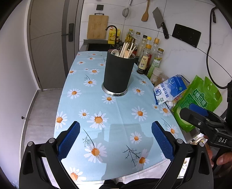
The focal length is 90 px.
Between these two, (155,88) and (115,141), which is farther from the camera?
(155,88)

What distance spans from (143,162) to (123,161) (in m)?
0.058

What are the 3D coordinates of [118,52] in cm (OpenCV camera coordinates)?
(0.7, -18.5, 33.9)

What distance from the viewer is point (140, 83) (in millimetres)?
474

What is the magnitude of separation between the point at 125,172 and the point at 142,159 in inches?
2.46

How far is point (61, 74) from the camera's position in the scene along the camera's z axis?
1316mm

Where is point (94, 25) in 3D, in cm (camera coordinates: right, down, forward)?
(-28.6, -94.4, 87.7)

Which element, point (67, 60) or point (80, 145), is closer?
point (80, 145)

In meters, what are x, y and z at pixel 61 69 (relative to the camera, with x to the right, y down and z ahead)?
(-0.927, -0.465, 1.243)

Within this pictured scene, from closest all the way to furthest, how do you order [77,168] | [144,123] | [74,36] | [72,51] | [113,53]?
[77,168]
[144,123]
[113,53]
[74,36]
[72,51]

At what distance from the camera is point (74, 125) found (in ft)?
0.310

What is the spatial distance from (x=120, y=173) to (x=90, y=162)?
0.085 m

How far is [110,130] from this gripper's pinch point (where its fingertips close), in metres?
0.149

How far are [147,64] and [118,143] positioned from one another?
0.486m

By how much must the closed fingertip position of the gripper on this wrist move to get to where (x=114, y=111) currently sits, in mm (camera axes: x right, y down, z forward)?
(-6, 17, 185)

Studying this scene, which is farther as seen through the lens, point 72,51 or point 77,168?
point 72,51

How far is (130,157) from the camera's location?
20.8 centimetres

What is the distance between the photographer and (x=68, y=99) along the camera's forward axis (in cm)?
31.3

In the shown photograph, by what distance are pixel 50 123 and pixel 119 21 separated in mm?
1769

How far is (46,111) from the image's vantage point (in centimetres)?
112.6

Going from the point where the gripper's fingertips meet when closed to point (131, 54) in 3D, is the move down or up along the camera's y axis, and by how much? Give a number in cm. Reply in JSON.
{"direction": "up", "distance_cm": 20.6}

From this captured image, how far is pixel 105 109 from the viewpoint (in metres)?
0.315

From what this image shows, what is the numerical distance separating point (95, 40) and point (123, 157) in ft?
4.249

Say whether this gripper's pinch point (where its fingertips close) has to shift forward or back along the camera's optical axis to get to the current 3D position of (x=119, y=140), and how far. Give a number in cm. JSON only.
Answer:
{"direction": "forward", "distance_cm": 11.3}

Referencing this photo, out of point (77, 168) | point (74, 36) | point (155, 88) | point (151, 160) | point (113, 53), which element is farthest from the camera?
point (74, 36)

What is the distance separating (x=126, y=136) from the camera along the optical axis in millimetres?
256

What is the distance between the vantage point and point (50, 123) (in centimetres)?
102.5
